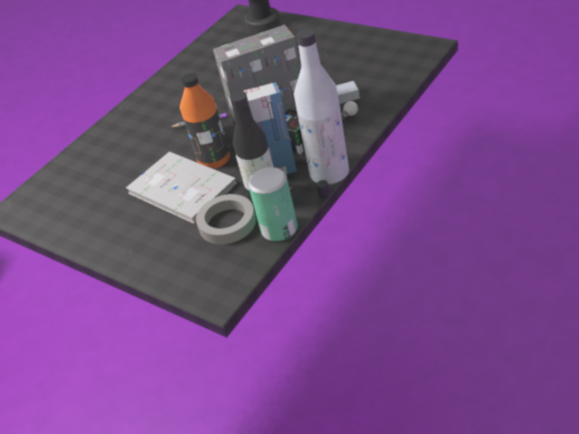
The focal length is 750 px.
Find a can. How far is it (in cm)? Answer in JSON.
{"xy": [273, 203], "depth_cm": 125.8}
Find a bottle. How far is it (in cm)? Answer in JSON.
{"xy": [319, 115], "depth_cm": 130.4}
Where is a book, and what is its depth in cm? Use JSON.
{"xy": [180, 185], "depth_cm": 146.0}
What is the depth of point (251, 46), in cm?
143.4
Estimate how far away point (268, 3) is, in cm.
184.0
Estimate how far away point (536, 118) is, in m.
2.716
